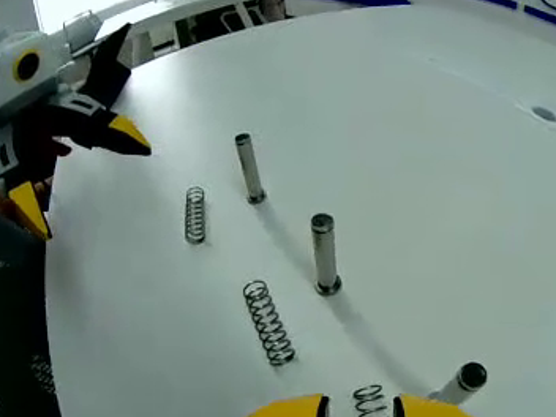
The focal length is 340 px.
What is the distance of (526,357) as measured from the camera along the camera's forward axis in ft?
0.449

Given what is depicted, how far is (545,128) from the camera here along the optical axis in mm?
303

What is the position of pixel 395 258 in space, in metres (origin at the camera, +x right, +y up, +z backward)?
(0.077, -0.032, -0.207)

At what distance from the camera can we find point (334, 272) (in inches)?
7.37

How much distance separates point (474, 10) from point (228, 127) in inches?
91.68

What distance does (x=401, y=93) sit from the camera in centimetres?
38.3

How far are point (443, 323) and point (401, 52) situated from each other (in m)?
0.493

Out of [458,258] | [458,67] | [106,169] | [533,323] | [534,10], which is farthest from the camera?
[534,10]

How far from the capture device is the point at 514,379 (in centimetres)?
13.0

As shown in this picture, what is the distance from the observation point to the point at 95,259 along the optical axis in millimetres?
257

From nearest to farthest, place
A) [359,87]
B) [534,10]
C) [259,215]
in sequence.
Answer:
[259,215] < [359,87] < [534,10]

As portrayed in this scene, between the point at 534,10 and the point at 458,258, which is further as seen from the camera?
the point at 534,10

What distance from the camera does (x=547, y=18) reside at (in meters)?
1.278

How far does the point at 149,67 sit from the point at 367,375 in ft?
2.401

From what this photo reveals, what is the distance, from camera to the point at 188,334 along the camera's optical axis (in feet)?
0.634

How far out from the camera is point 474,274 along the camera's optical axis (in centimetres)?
18.6

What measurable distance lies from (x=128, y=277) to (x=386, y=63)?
450mm

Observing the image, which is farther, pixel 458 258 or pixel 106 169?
pixel 106 169

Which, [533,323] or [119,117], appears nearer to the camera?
[533,323]

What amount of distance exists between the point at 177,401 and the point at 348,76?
431mm

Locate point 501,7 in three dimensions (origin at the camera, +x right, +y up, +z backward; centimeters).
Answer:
(133.4, 140.1, -154.0)

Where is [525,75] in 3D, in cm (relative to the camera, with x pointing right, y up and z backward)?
(40.9, 25.2, -43.2)

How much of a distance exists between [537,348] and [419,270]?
0.093 metres
